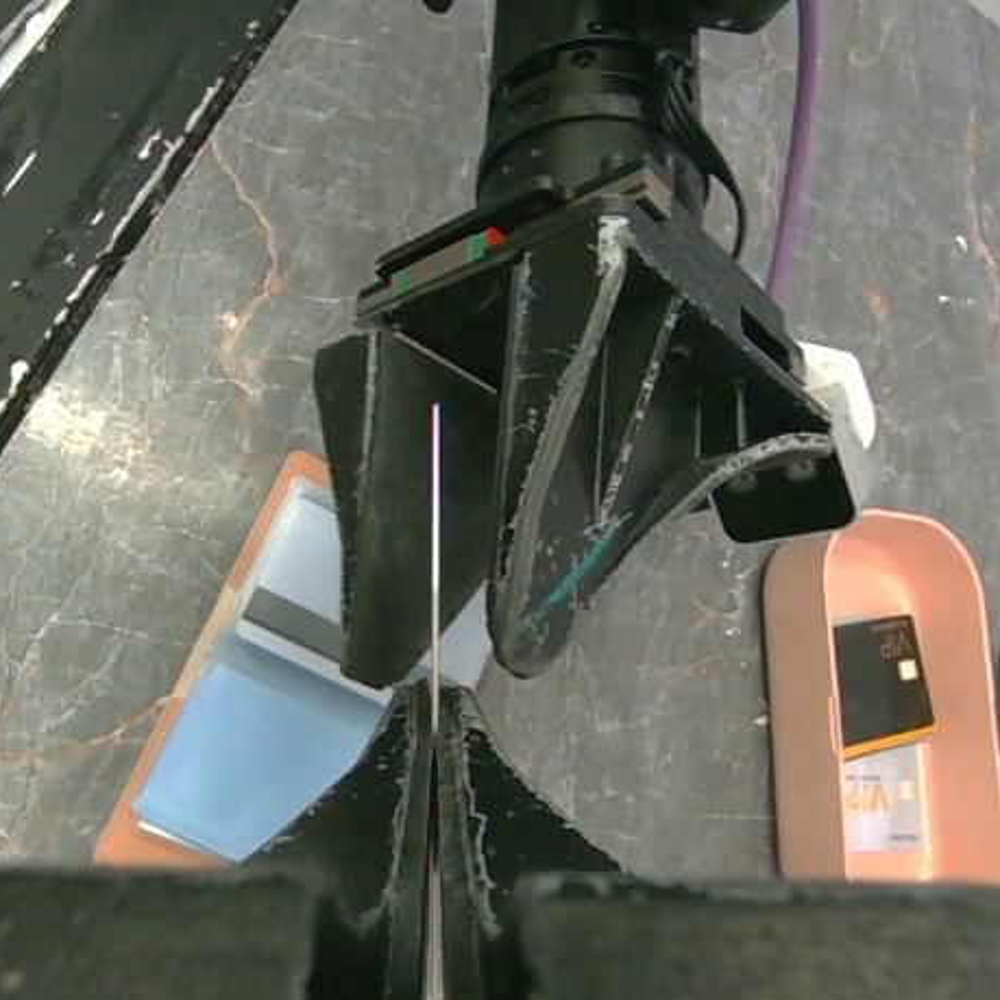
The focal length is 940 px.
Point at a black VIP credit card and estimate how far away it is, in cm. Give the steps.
Position in the image: (885, 706)
Opposite edges: (871, 619), (890, 746)
Size in the image = √((890 − 871)² + (746 − 619)²) = 128 px
Physical size ≈ 5.9 cm
Depth = focal length × physical size / size in the image = 940 × 5.9 / 128 = 43.3 cm
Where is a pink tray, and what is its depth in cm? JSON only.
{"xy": [885, 567], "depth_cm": 46.2}
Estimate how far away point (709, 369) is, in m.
0.203
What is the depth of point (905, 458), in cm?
48.5
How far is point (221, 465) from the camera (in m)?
0.335
